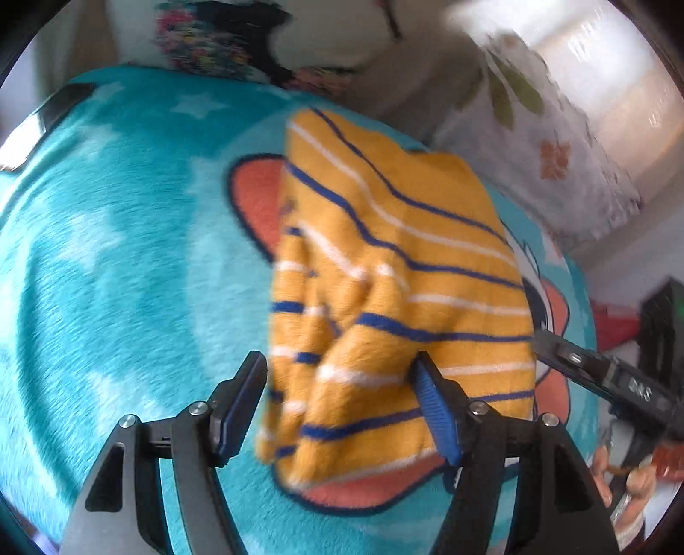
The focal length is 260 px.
**Can you tell if the teal cartoon-print blanket at <128, 265> is more than 24 cm away from the camera? Return a boolean.**
false

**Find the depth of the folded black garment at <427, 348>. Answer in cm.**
can't see any folded black garment

